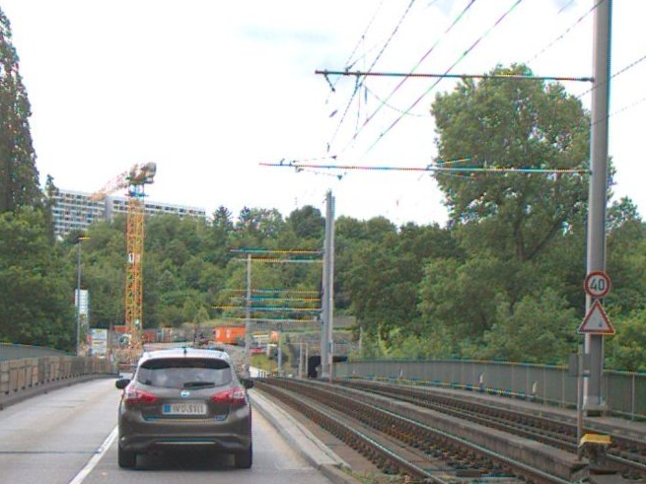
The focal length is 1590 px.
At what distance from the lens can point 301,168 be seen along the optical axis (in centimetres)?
3606

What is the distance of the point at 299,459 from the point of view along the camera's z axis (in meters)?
22.4

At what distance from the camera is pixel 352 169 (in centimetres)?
3621

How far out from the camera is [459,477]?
2025cm

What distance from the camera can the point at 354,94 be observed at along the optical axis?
36.5m

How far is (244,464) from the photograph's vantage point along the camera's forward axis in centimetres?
2021

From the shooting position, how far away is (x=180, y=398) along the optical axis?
1974 centimetres

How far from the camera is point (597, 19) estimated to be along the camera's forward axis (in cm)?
3681

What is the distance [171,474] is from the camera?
19.2m
